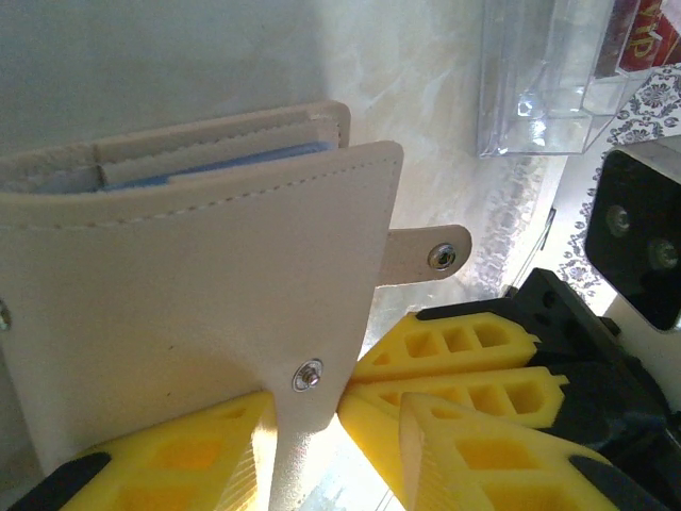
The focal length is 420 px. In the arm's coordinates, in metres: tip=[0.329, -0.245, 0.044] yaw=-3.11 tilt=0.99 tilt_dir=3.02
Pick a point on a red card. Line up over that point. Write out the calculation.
Red card: pixel (644, 32)
Where the gripper would land: (304, 392)
Error right in the image ≈ 0.229 m
Error up in the image ≈ 0.062 m
Image right, in the arm's axes = (cos(yaw), sin(yaw)) = (cos(-3.11), sin(-3.11)) = (-1.000, -0.032)
Image up, in the arm's axes = (-sin(yaw), cos(yaw)) = (0.032, -1.000)
Move = error right × image right + error up × image up = 0.229 × (-1.000, -0.032) + 0.062 × (0.032, -1.000) = (-0.227, -0.069) m
Target = tip + move = (0.329, -0.245) + (-0.227, -0.069) = (0.102, -0.314) m
Length of the move = √((-0.227)² + (-0.069)²) = 0.237 m
Lined up before moving (within 0.02 m)? 0.237 ≥ 0.02, so no
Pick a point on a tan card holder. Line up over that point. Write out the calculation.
Tan card holder: pixel (192, 277)
Where the gripper would land: (304, 392)
Error right in the image ≈ -0.020 m
Error up in the image ≈ 0.043 m
Image right, in the arm's axes = (cos(yaw), sin(yaw)) = (cos(-3.11), sin(-3.11)) = (-1.000, -0.032)
Image up, in the arm's axes = (-sin(yaw), cos(yaw)) = (0.032, -1.000)
Move = error right × image right + error up × image up = -0.020 × (-1.000, -0.032) + 0.043 × (0.032, -1.000) = (0.021, -0.042) m
Target = tip + move = (0.329, -0.245) + (0.021, -0.042) = (0.350, -0.287) m
Length of the move = √(0.021² + (-0.042)²) = 0.047 m
Lined up before moving (within 0.02 m)? 0.047 ≥ 0.02, so no
